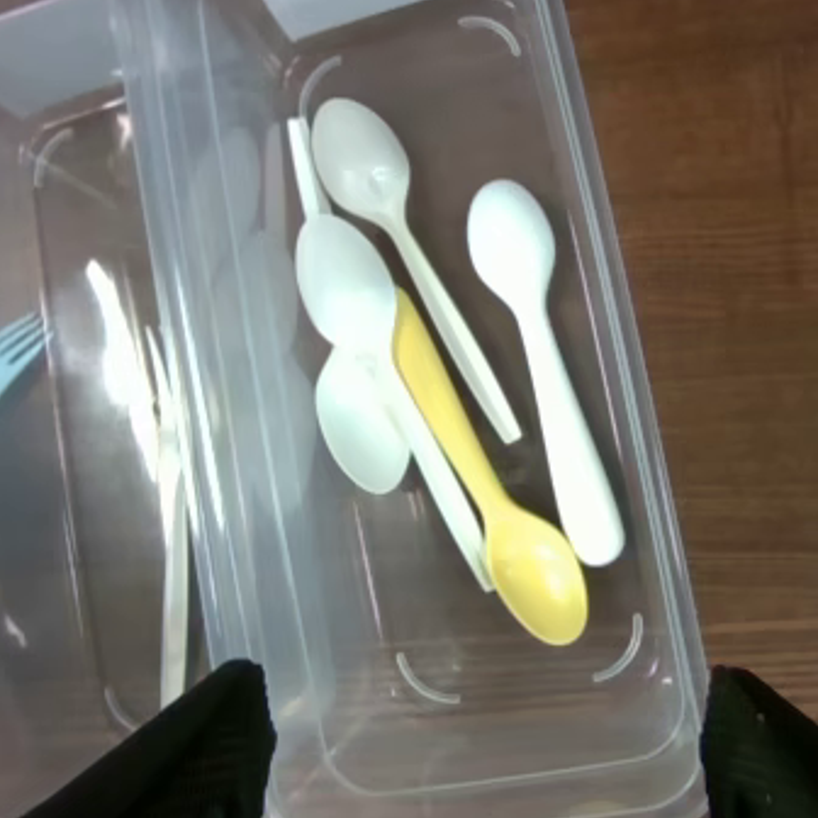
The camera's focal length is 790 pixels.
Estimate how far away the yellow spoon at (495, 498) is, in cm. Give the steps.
Actual span ≈ 14.3 cm
Endpoints: (397, 322), (574, 641)
Span in the image = √((574 − 397)² + (641 − 322)²) = 365 px
Distance from the camera = focal length × actual span ÷ span in the image = 790 × 14.3 ÷ 365 = 31.0 cm
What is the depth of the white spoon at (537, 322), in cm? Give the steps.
Actual span ≈ 15.4 cm
Endpoints: (491, 182), (616, 556)
Span in the image = √((616 − 491)² + (556 − 182)²) = 394 px
Distance from the camera = focal length × actual span ÷ span in the image = 790 × 15.4 ÷ 394 = 30.9 cm
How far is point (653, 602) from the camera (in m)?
0.31
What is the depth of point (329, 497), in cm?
33.2
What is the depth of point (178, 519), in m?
0.34
